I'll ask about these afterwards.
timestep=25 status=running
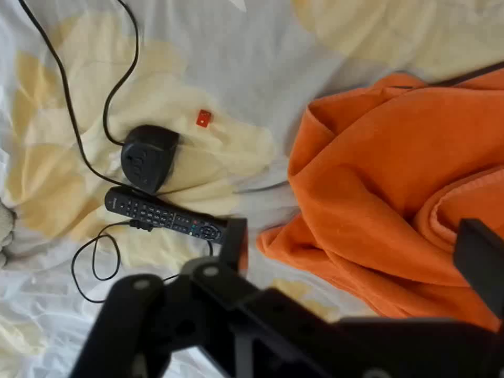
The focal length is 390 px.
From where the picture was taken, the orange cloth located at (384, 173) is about 46.2 centimeters away.
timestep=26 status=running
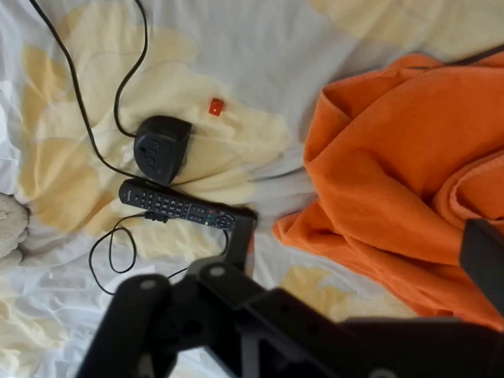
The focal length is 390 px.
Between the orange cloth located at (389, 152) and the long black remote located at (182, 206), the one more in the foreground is the orange cloth.
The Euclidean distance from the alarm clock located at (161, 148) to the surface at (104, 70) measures 12.2 centimeters.
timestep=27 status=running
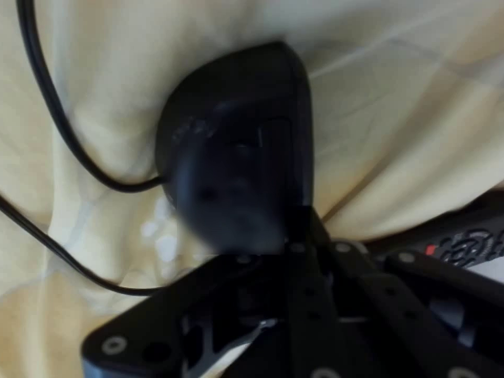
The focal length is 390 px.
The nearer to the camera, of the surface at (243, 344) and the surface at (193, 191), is the surface at (243, 344).
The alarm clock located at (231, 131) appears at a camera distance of 14.3 centimeters.
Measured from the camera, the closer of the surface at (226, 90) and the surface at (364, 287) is the surface at (364, 287).
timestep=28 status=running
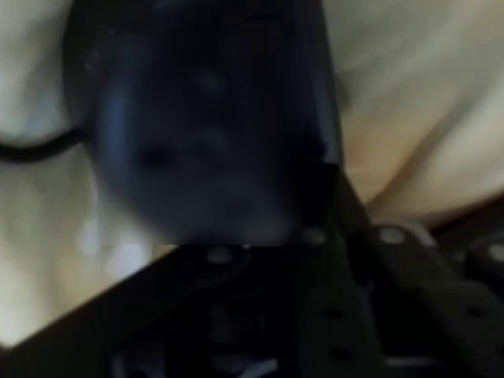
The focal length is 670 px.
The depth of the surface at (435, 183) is 21.6 centimeters.
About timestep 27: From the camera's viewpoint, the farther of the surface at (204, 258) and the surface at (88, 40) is the surface at (204, 258).
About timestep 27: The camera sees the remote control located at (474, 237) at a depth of 23.4 centimeters.
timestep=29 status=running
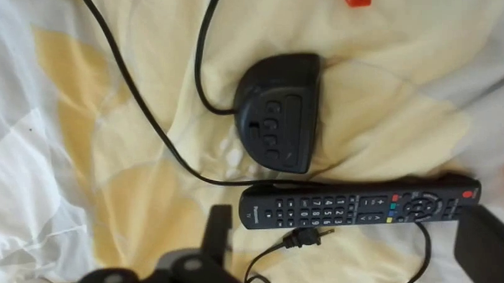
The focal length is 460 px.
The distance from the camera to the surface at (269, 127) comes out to 35.9 centimeters.
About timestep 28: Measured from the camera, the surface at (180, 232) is 15.9 centimeters away.
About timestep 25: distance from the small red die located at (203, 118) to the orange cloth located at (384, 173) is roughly 23.9 centimeters
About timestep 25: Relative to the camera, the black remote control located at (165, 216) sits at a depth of 60.5 centimeters.
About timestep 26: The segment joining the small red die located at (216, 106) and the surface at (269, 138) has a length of 8.1 centimeters.
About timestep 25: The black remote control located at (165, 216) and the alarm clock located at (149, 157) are 11.0 centimeters apart.
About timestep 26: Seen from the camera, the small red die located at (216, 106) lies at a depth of 49.8 centimeters.
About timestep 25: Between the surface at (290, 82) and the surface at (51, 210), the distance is 45.8 centimeters.
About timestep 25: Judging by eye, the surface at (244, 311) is 9.0 centimeters from the camera.
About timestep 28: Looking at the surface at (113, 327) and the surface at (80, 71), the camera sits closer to the surface at (113, 327).
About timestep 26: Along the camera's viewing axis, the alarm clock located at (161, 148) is 53.3 centimeters out.
